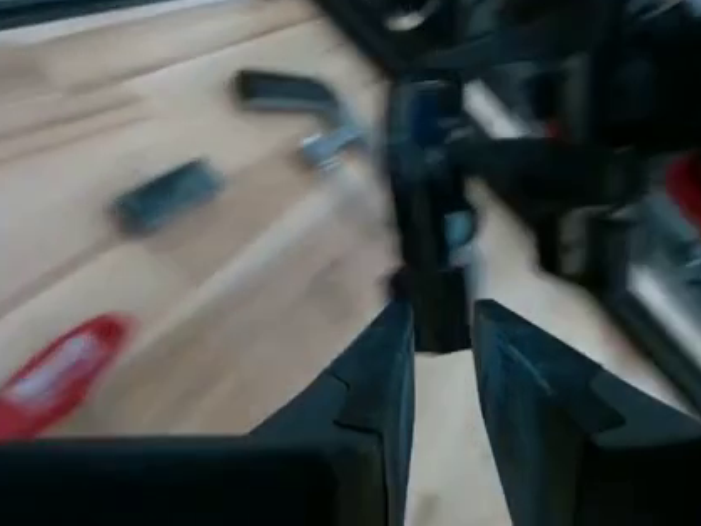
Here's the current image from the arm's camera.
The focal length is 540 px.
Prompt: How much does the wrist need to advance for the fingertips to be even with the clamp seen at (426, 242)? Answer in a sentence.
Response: I'd say 0.042 m.

